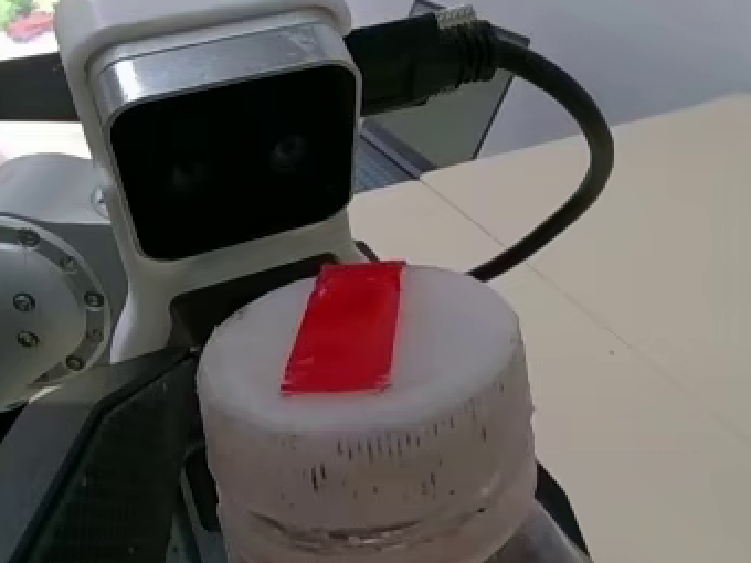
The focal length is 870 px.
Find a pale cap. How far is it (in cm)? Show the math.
Pixel: (451, 385)
Edge pixels: (208, 452), (528, 412)
Size in the image = sqrt((528 - 208)**2 + (452 - 412)**2) = 322 px
True size ~ 3.7 cm
Distance from the camera = focal length * true size / size in the image = 870 * 3.7 / 322 = 10.0 cm
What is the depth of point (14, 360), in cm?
24.3
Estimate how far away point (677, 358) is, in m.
0.517
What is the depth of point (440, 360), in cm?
9.6
